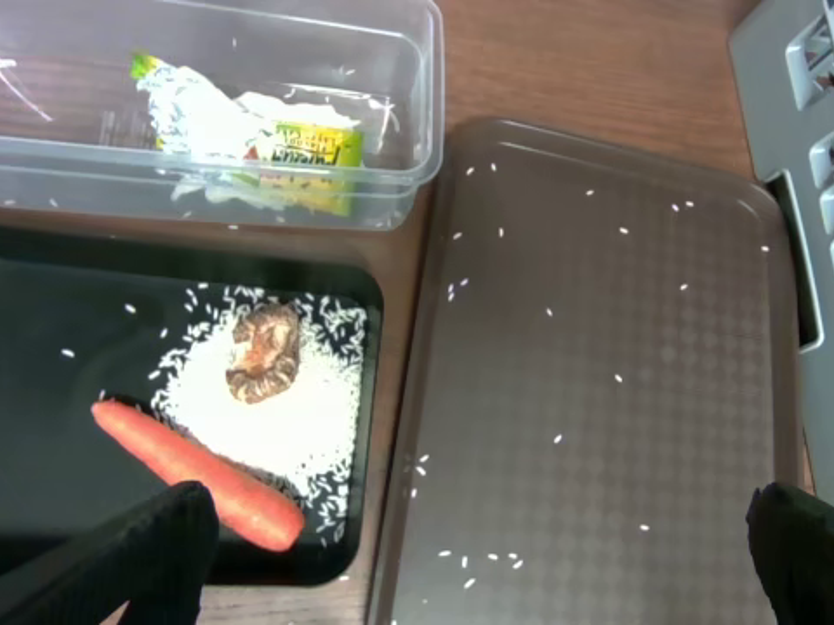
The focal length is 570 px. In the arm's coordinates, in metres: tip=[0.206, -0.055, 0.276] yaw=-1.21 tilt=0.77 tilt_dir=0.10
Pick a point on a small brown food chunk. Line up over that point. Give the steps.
Small brown food chunk: at (261, 374)
Spot straight below the gripper: (377, 485)
Error right in the picture ≈ -0.073 m
Error up in the picture ≈ 0.064 m
Picture right, in the arm's axes = (cos(yaw), sin(yaw)) = (cos(-1.21), sin(-1.21)) = (0.353, -0.936)
Picture up, in the arm's axes = (-sin(yaw), cos(yaw)) = (0.936, 0.353)
Move = error right × picture right + error up × picture up = -0.073 × (0.353, -0.936) + 0.064 × (0.936, 0.353) = (0.034, 0.091) m
Target = tip + move = (0.206, -0.055) + (0.034, 0.091) = (0.240, 0.036) m
Length of the move = √(0.034² + 0.091²) = 0.097 m
Already lined up (within 0.02 m)? 0.097 ≥ 0.02, so no
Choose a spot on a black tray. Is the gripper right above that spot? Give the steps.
Black tray: at (33, 476)
Spot straight below the gripper: (377, 485)
Error right in the picture ≈ -0.192 m
Error up in the picture ≈ 0.004 m
Picture right, in the arm's axes = (cos(yaw), sin(yaw)) = (cos(-1.21), sin(-1.21)) = (0.353, -0.936)
Picture up, in the arm's axes = (-sin(yaw), cos(yaw)) = (0.936, 0.353)
Move = error right × picture right + error up × picture up = -0.192 × (0.353, -0.936) + 0.004 × (0.936, 0.353) = (-0.064, 0.181) m
Target = tip + move = (0.206, -0.055) + (-0.064, 0.181) = (0.142, 0.126) m
Length of the move = √((-0.064)² + 0.181²) = 0.192 m
Lined up (within 0.02 m)? 0.192 ≥ 0.02, so no
